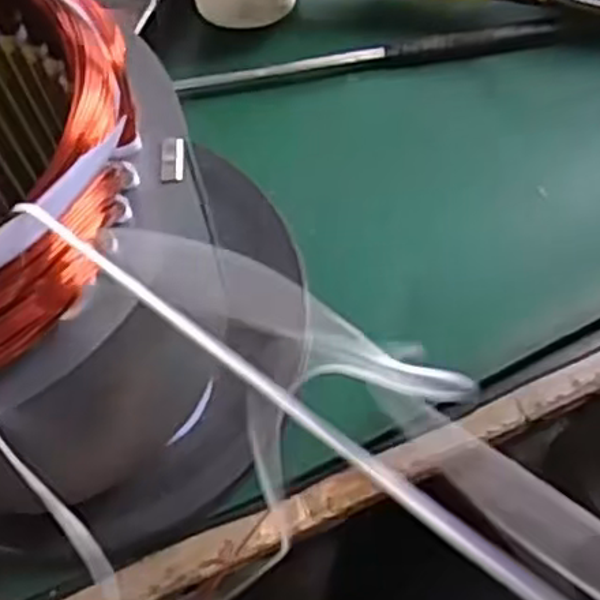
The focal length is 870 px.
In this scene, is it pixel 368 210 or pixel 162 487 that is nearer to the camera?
pixel 162 487

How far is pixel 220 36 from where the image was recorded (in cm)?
46.5

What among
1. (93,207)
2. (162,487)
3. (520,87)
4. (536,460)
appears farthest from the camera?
(536,460)

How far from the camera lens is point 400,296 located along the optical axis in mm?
381

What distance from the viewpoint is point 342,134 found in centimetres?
43.2

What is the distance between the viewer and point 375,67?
0.445 meters

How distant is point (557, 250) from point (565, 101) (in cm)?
8.4

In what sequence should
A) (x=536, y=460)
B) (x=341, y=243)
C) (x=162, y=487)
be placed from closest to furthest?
(x=162, y=487), (x=341, y=243), (x=536, y=460)

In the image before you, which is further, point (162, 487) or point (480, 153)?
point (480, 153)

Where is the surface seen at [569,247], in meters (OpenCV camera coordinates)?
(0.122, -0.024, 0.402)

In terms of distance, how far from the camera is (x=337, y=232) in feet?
1.323

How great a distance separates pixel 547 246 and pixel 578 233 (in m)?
0.016

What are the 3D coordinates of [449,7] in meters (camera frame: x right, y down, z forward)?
(0.077, -0.152, 0.452)

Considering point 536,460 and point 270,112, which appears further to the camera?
point 536,460

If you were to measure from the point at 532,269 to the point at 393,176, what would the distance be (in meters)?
0.079

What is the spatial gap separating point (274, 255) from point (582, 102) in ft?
0.584

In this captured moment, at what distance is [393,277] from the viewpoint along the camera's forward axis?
15.21 inches

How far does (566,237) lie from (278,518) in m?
0.182

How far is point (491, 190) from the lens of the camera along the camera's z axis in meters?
0.418

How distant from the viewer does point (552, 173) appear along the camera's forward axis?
0.419m

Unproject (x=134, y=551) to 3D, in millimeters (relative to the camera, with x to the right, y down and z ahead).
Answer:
(-65, 99, 345)

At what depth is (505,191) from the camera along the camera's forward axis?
0.418 meters

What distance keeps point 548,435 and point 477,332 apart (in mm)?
920
